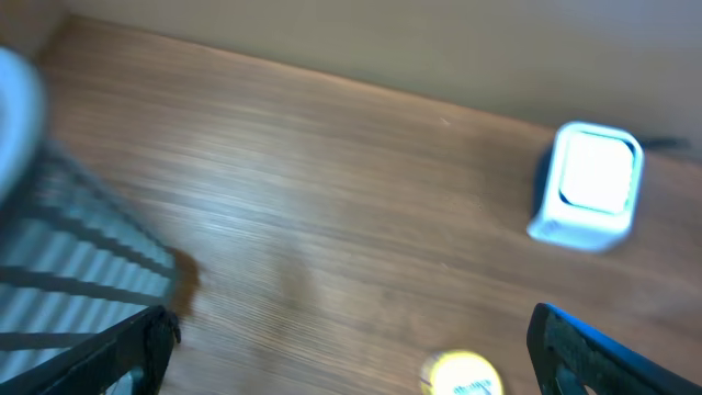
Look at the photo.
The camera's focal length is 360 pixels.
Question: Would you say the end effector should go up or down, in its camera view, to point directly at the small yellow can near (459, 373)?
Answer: Down

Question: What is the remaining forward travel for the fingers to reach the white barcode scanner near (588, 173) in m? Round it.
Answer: Roughly 0.29 m

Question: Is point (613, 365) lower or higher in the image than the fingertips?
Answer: Lower

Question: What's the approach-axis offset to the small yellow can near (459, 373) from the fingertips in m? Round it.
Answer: Roughly 0.13 m

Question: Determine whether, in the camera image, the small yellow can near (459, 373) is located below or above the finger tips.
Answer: Below

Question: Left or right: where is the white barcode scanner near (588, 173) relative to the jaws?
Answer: Right

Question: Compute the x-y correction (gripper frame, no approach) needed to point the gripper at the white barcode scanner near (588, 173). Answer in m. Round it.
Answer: 0.26 m to the right, 0.07 m down

